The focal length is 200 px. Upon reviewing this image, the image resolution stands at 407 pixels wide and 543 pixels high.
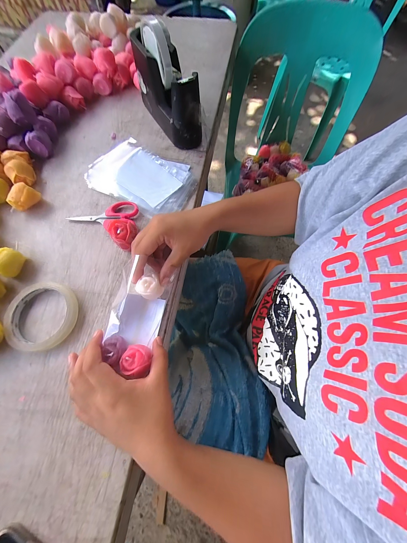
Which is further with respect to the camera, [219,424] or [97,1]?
[97,1]

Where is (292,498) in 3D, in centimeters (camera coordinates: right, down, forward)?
(9.8, 24.9, 22.3)

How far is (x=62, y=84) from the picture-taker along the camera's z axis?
15.89 inches

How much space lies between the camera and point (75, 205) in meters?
0.348

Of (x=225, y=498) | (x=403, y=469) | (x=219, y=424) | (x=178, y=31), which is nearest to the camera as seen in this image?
(x=403, y=469)

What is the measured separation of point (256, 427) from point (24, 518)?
0.299 metres

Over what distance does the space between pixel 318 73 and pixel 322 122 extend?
260mm

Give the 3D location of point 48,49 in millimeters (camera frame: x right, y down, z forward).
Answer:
(-327, -469, 428)

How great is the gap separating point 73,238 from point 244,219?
274 mm

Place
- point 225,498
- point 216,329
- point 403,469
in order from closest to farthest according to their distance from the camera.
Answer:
point 403,469
point 225,498
point 216,329

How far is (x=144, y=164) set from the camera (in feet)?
1.193

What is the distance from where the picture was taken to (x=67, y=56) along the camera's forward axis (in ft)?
1.435

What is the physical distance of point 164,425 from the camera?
204 millimetres

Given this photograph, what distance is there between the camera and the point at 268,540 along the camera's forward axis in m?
0.208

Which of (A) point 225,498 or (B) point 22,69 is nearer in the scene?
(A) point 225,498

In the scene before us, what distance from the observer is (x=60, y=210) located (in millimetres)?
347

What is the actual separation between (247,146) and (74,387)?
1.616 metres

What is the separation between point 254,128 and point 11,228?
5.462 ft

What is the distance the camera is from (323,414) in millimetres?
195

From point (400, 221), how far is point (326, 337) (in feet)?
0.423

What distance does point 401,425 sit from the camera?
142mm

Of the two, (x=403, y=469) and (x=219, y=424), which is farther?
(x=219, y=424)

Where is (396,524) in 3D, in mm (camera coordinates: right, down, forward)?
(123, 162, 130)
